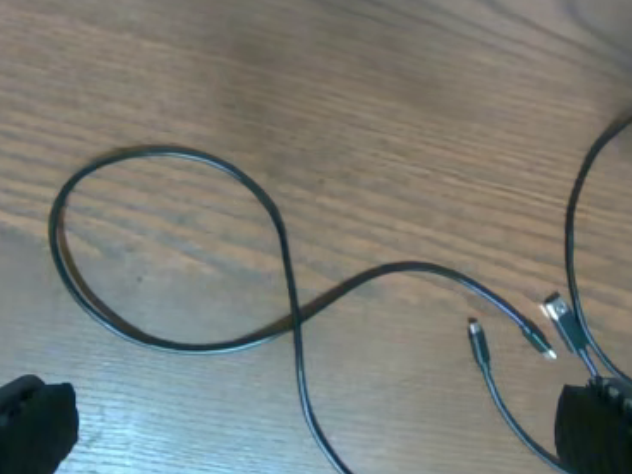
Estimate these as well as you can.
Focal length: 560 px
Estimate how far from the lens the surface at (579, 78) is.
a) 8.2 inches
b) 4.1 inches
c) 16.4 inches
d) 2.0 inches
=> c
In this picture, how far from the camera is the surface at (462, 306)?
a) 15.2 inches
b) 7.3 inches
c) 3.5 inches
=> a
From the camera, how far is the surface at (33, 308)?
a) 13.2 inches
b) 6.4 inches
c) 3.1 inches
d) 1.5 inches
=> a
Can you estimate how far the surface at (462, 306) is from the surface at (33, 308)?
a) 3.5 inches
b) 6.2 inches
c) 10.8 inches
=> c
